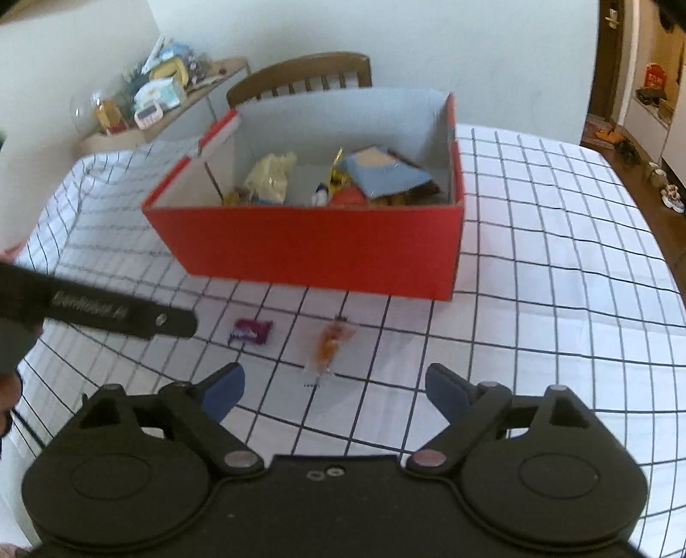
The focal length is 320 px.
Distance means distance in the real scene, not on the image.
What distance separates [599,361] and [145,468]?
0.306 m

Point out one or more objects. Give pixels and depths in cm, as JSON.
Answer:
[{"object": "orange wrapped snack", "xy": [329, 341], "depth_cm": 26.1}, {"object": "sideboard", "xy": [187, 104], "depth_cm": 74.7}, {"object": "red box", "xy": [325, 253], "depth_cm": 24.5}, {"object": "purple candy", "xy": [252, 330], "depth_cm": 27.5}]

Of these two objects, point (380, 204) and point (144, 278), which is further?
point (144, 278)

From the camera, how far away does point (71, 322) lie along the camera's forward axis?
10.1cm

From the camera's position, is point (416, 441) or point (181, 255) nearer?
point (416, 441)

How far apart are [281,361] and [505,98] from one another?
1164 millimetres

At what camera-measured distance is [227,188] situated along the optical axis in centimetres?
38.0

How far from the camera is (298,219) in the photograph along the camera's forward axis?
8.46 inches

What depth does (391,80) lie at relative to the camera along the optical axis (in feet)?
3.105

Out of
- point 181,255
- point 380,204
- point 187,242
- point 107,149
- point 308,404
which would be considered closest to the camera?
point 308,404

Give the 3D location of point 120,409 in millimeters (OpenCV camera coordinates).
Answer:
(-57, 31, 66)

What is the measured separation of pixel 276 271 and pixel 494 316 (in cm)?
19.7

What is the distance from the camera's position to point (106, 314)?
0.113m

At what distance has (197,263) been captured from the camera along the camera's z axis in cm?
31.4

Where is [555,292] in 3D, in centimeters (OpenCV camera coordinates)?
(20.4, -0.1, 24.8)

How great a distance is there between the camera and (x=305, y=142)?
0.391 meters

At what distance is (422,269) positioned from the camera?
234 millimetres

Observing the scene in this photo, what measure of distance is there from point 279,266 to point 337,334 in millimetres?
78
